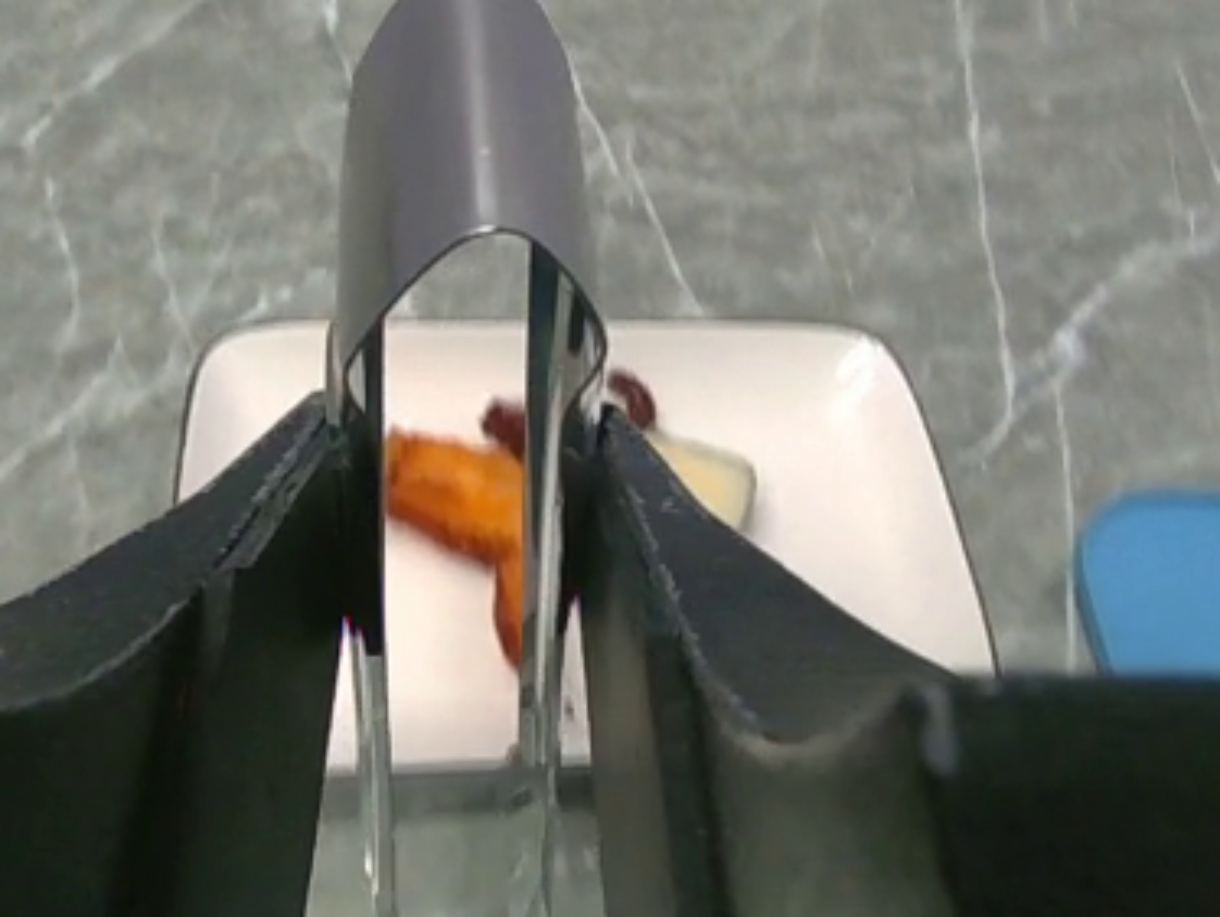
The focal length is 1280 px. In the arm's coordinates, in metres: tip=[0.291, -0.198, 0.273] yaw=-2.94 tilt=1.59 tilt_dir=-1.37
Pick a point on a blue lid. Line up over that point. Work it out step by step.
Blue lid: pixel (1192, 582)
Where the gripper would land: (466, 424)
Offset right in the image ≈ 0.276 m
Offset up in the image ≈ 0.124 m (measured parallel to the ground, though from here the point appears below the landing spot)
Image right, in the arm's axes = (cos(yaw), sin(yaw)) = (cos(-2.94), sin(-2.94)) = (-0.980, -0.200)
Image up, in the arm's axes = (-sin(yaw), cos(yaw)) = (0.200, -0.980)
Move = offset right × image right + offset up × image up = 0.276 × (-0.980, -0.200) + 0.124 × (0.200, -0.980) = (-0.246, -0.177) m
Target = tip + move = (0.291, -0.198) + (-0.246, -0.177) = (0.045, -0.375) m
Distance to move = √((-0.246)² + (-0.177)²) = 0.303 m
Lined up before moving (within 0.02 m)? 0.303 ≥ 0.02, so no
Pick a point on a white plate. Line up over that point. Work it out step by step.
White plate: pixel (817, 403)
Where the gripper would land: (466, 424)
Offset right in the image ≈ 0.145 m
Offset up in the image ≈ 0.178 m
Image right, in the arm's axes = (cos(yaw), sin(yaw)) = (cos(-2.94), sin(-2.94)) = (-0.980, -0.200)
Image up, in the arm's axes = (-sin(yaw), cos(yaw)) = (0.200, -0.980)
Move = offset right × image right + offset up × image up = 0.145 × (-0.980, -0.200) + 0.178 × (0.200, -0.980) = (-0.106, -0.203) m
Target = tip + move = (0.291, -0.198) + (-0.106, -0.203) = (0.185, -0.401) m
Distance to move = √((-0.106)² + (-0.203)²) = 0.229 m
Lined up before moving (within 0.02 m)? 0.229 ≥ 0.02, so no
